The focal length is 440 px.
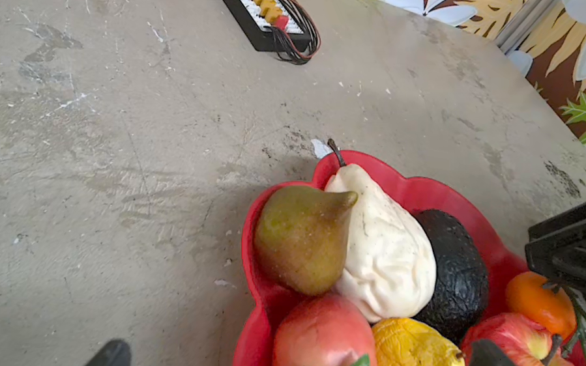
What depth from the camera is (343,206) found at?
0.22 metres

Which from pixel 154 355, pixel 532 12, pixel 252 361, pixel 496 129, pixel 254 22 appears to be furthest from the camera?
pixel 532 12

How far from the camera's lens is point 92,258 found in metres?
0.24

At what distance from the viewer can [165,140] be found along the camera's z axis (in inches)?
12.11

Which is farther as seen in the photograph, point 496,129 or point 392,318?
point 496,129

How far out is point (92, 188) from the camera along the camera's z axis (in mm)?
262

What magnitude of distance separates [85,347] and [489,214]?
0.37 meters

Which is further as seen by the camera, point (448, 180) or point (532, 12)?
point (532, 12)

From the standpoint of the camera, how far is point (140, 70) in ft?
1.10

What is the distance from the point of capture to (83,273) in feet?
0.77

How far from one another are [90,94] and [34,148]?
0.06 metres

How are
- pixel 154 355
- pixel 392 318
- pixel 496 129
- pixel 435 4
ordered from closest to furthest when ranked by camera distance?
1. pixel 154 355
2. pixel 392 318
3. pixel 496 129
4. pixel 435 4

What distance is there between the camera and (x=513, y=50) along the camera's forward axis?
2.912ft

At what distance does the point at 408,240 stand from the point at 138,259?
0.15m

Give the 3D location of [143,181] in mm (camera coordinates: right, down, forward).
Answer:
(-94, -3, 280)

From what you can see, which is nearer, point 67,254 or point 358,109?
point 67,254

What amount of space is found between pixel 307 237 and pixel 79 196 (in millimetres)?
135

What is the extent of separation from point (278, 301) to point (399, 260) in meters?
0.07

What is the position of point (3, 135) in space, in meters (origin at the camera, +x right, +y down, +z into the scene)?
(-0.166, -0.027, 0.255)

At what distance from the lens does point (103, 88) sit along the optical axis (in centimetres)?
30.9

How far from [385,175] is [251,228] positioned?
127 mm

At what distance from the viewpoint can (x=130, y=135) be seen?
0.969 ft

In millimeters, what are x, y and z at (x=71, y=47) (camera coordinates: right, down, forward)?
(-163, -95, 316)
